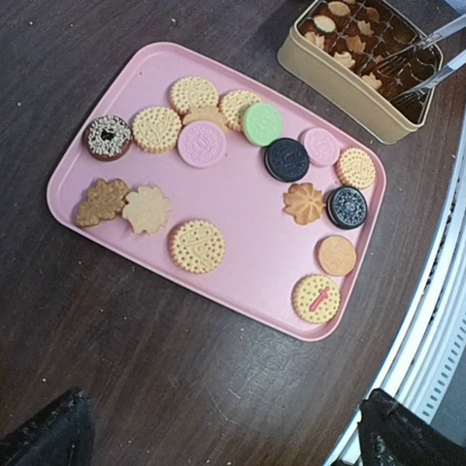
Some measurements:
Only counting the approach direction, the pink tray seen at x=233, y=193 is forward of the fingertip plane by 23.7 cm.
